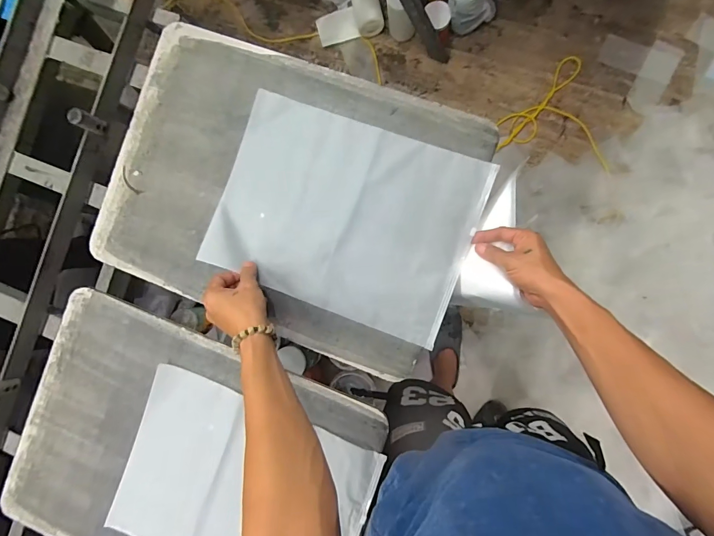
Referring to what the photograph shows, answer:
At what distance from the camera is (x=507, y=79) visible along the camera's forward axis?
119.3cm

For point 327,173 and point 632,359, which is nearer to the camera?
point 632,359

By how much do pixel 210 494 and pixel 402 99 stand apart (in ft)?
2.181

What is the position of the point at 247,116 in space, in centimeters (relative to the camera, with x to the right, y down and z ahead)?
(-16.9, -23.6, 58.5)

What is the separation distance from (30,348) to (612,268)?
4.737 ft

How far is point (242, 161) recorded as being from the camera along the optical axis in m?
0.569

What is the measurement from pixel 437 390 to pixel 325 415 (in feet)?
1.134

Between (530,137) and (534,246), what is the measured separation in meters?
0.926

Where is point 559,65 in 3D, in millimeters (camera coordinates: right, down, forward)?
(684, -681, 1219)

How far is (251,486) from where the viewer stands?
389 mm

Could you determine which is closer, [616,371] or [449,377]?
[616,371]

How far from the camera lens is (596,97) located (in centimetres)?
117.4

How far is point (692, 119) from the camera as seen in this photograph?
1092 mm

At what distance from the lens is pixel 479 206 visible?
52.1 centimetres

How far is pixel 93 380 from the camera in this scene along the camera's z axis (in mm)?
614

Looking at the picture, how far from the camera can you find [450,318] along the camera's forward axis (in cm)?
117.7

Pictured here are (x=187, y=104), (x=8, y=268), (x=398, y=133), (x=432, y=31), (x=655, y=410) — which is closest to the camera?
(x=655, y=410)

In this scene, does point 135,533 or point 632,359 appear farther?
point 135,533

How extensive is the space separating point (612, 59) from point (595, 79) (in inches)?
3.70

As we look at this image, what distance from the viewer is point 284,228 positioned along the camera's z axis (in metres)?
0.566

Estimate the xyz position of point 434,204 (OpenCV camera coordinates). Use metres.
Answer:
(0.113, -0.091, 0.532)

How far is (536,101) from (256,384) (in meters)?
1.262

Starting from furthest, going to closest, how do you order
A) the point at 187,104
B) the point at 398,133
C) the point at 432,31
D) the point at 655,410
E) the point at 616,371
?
1. the point at 432,31
2. the point at 187,104
3. the point at 398,133
4. the point at 616,371
5. the point at 655,410
